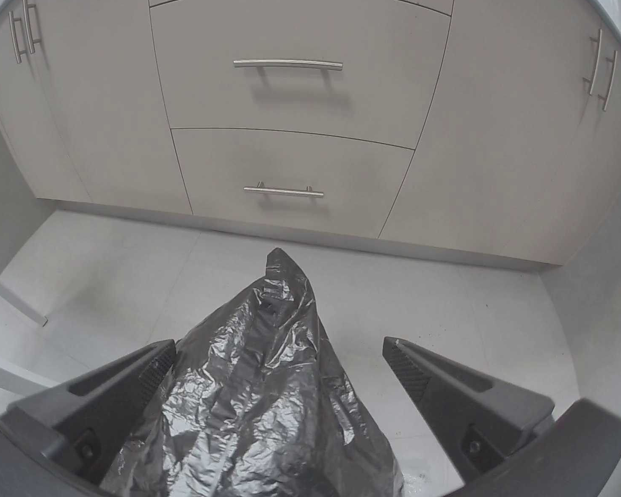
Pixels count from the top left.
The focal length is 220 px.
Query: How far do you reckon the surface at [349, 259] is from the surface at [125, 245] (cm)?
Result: Approximately 67.7 centimetres.
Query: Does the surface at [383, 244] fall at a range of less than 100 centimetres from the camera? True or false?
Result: True.
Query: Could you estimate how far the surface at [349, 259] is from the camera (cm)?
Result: Approximately 61.6 centimetres.
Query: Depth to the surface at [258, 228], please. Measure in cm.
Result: Approximately 59.1 centimetres.
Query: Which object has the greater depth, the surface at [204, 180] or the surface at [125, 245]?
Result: The surface at [125, 245].
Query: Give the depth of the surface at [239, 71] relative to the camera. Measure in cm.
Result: Approximately 25.8 centimetres.
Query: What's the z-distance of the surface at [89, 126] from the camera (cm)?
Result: Approximately 28.8 centimetres.
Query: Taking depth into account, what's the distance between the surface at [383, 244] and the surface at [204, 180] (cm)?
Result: Approximately 48.7 centimetres.
